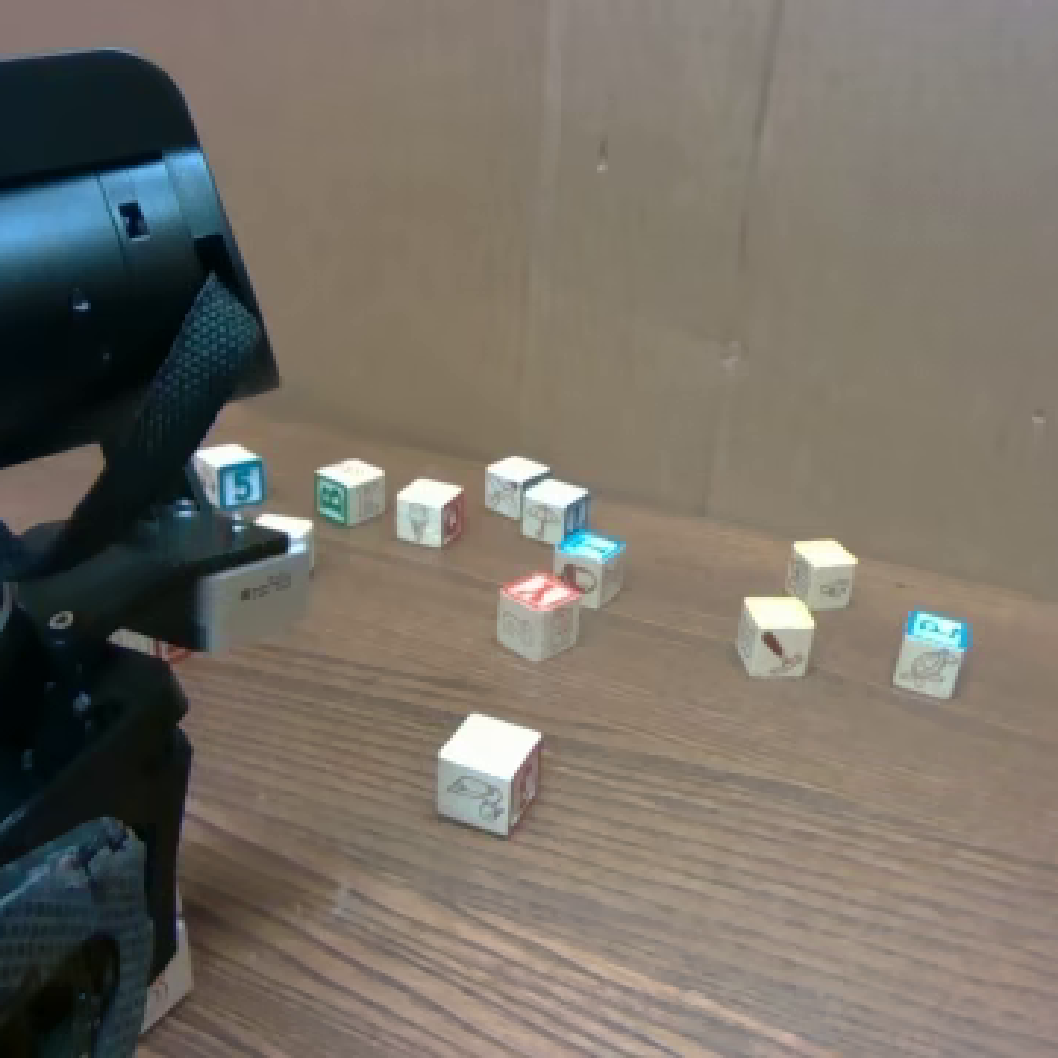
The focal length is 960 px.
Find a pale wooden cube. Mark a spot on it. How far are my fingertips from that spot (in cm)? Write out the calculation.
Where the fingertips would meet: at (645, 876), depth ≈ 9.5 cm
Pale wooden cube: at (489, 753), depth ≈ 35.8 cm
Ahead = object depth - fingertip depth = 35.8 - 9.5 = 26.3 cm
Right of the fingertips ≈ -5.9 cm
Down from the fingertips ≈ 5.1 cm
Total distance = √(ahead² + right² + down²) = √(26.3² + (-5.9)² + 5.1²) = 27.4 cm
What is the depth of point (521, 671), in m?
0.464
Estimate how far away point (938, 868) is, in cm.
37.0
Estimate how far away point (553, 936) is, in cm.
32.1
